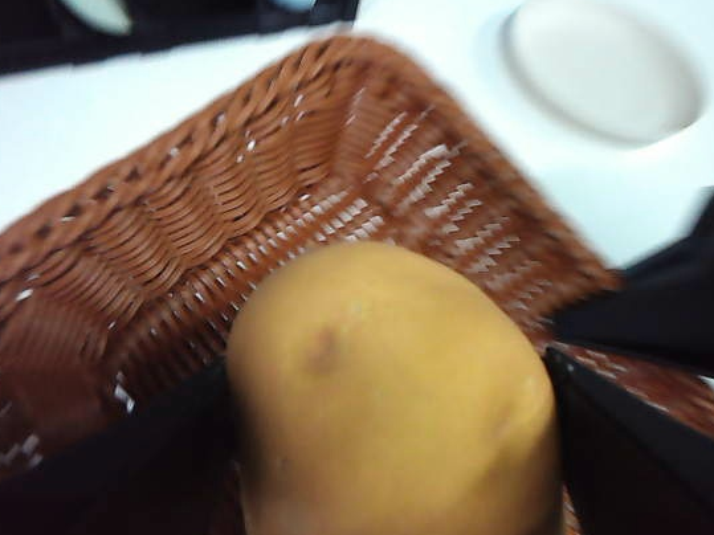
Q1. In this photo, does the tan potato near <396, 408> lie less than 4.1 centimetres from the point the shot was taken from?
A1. No.

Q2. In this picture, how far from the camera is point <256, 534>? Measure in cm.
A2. 11.0 centimetres.

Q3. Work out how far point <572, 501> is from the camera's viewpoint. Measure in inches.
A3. 4.5 inches.

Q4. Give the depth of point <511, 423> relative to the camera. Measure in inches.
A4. 4.0 inches.

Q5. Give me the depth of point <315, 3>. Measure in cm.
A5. 49.9 centimetres.

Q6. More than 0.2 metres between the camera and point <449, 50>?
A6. Yes.

